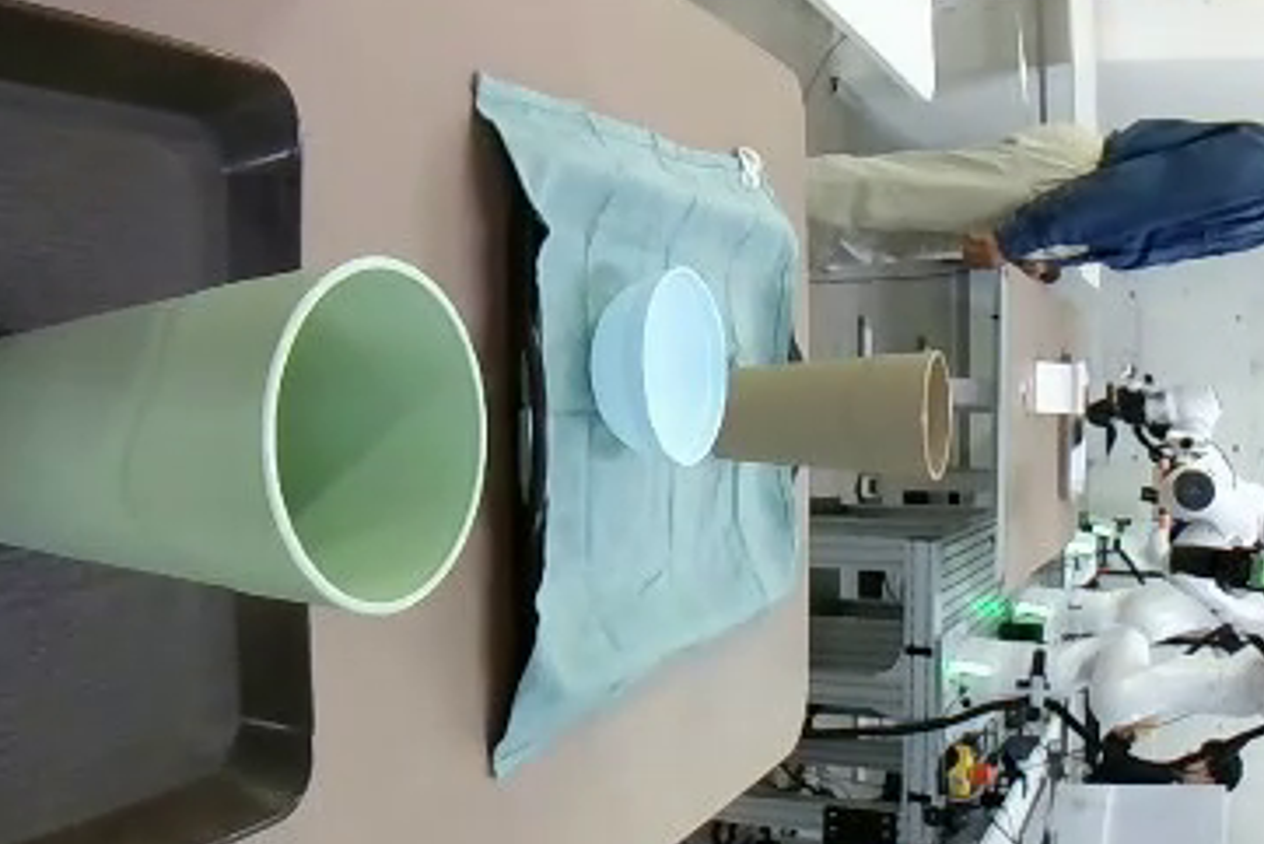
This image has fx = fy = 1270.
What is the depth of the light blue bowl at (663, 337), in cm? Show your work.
Physical span ~ 11.1 cm
Opposite edges: (660, 274), (660, 457)
Apparent span = 457 - 274 = 183 px
Depth = focal length * physical span / apparent span = 1270 * 11.1 / 183 = 77.0 cm
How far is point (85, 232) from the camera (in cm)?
42.4
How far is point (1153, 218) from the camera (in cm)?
269.7
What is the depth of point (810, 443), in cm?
84.6
